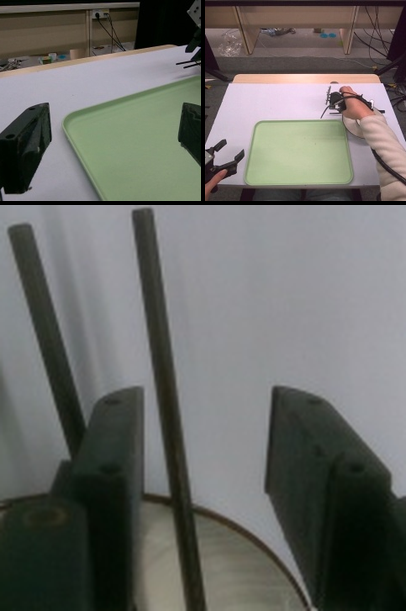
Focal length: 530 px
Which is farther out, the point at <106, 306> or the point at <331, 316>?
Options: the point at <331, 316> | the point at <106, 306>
the point at <331, 316>
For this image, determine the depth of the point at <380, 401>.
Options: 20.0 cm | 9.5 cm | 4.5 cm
20.0 cm
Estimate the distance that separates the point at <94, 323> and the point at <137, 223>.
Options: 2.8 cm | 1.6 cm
2.8 cm
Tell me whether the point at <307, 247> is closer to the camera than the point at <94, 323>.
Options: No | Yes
No
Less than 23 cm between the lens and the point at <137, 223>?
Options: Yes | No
Yes
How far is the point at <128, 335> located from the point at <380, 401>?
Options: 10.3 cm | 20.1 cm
10.3 cm
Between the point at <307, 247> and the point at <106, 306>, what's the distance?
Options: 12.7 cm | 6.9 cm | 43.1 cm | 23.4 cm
6.9 cm
